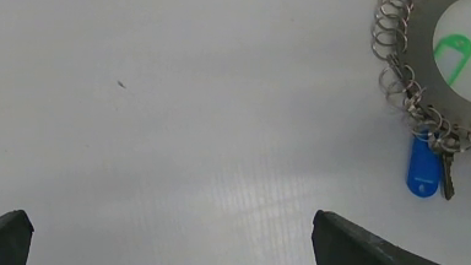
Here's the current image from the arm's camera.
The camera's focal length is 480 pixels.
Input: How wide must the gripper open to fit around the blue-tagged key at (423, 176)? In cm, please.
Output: 2.1 centimetres
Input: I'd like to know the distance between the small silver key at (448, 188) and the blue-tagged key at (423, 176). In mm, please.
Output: About 20 millimetres apart.
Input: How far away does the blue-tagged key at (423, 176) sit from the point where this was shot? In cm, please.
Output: Depth: 32.8 centimetres.
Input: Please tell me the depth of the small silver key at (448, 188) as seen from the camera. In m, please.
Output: It's about 0.330 metres away.
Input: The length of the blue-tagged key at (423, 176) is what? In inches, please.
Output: Best guess, 1.4 inches.
